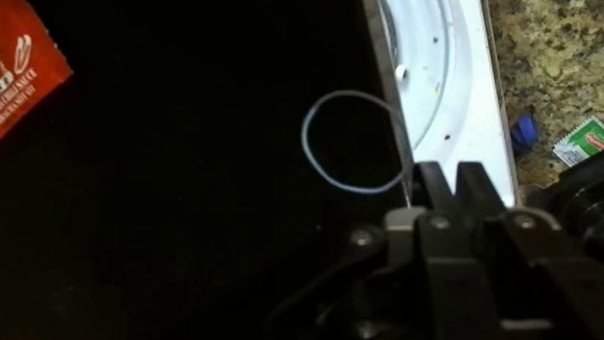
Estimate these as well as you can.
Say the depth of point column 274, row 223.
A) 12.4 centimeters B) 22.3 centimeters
B) 22.3 centimeters
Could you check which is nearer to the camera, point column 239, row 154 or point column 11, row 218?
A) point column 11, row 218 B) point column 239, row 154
B) point column 239, row 154
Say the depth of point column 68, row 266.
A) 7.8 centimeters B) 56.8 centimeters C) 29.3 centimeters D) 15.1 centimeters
C) 29.3 centimeters
